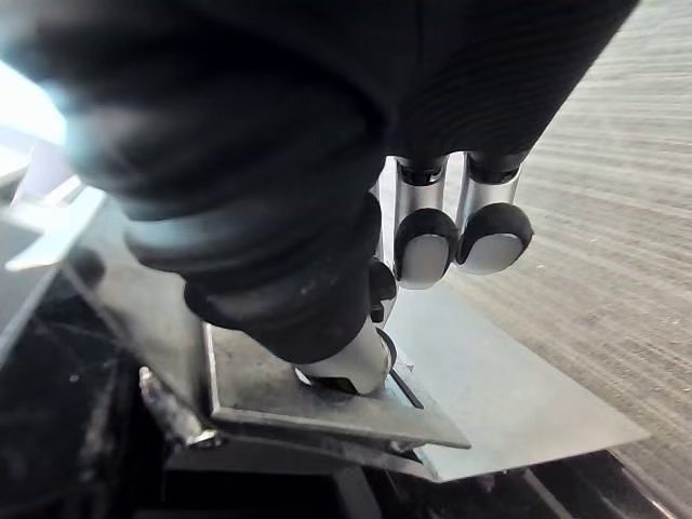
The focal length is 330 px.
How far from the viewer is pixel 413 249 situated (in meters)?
0.131

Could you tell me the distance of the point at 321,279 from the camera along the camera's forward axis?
6.4 centimetres

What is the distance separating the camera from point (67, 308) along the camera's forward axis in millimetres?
137

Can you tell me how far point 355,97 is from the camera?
62 mm

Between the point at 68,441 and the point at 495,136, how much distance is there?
0.164 meters

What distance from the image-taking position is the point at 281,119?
5.1 cm

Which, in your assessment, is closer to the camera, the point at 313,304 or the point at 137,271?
the point at 313,304

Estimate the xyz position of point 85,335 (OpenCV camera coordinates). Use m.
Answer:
(-0.107, 0.027, 0.138)

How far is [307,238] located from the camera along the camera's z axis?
61 millimetres

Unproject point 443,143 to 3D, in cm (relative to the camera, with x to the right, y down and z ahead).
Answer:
(2.9, -3.5, 8.8)

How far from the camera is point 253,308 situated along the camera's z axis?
68 mm

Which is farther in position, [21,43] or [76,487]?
[76,487]

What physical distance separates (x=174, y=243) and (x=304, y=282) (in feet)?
0.083

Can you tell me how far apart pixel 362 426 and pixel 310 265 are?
8.0cm

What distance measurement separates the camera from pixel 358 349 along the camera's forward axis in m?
0.099

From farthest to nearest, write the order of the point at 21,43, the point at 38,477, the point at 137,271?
the point at 137,271, the point at 38,477, the point at 21,43
